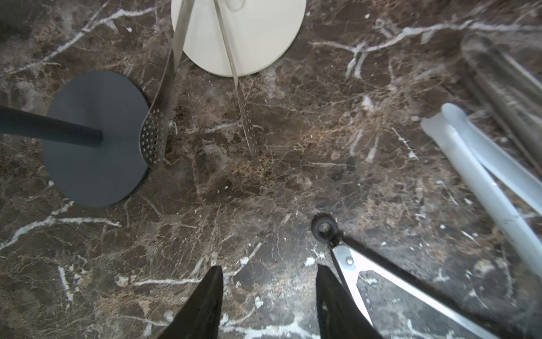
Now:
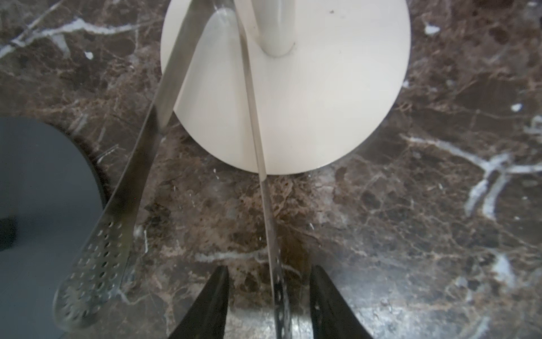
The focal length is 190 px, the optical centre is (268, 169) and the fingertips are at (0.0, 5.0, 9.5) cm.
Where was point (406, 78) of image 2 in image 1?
[308, 10]
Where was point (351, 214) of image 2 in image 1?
[286, 90]
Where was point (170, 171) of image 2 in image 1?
[185, 86]
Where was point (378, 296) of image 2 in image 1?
[305, 131]
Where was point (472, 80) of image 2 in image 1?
[343, 5]
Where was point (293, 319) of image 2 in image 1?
[261, 152]
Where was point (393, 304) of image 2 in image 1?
[313, 133]
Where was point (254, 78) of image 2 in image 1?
[225, 23]
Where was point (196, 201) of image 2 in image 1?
[201, 100]
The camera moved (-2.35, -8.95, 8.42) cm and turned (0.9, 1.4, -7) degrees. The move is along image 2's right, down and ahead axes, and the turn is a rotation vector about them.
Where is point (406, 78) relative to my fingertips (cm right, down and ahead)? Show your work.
Same point in image 1: (308, 10)
Lens distortion: small
Without the rotation = (308, 10) rotated by (-0.9, -1.4, 7) degrees = (321, 22)
Parallax in x = 321 - 406 = -85 px
Pixels from centre = 321 - 268 = 53 px
Depth = (focal length * move right - pixels from centre * move ahead) / parallax = (190 * (-2.35) - 53 * 8.42) / (-85) = (-446.5 - 446.26) / (-85) = -892.76 / (-85) = 10.5 cm
Right of the camera: about 7.7 cm
Down from the camera: about -4.7 cm
Offset = (right, down, depth) - fingertips = (7.7, -4.7, 10.5) - (0.0, 5.0, 9.5) = (7.7, -9.7, 1.0) cm
Between the fingers? no
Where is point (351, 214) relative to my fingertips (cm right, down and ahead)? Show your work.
Same point in image 1: (286, 90)
Lens distortion: small, but non-square pixels can throw off triangulation
Depth: about 10.2 cm
Right of the camera = (x - centre x) * depth / focal length = (351 - 268) * 10.2 / 190 = 4.5 cm
Down from the camera = (y - centre y) * depth / focal length = (214 - 169) * 10.2 / 190 = 2.4 cm
Offset = (right, down, depth) - fingertips = (4.5, 2.4, 10.2) - (0.0, 5.0, 9.5) = (4.5, -2.6, 0.7) cm
Between the fingers? no
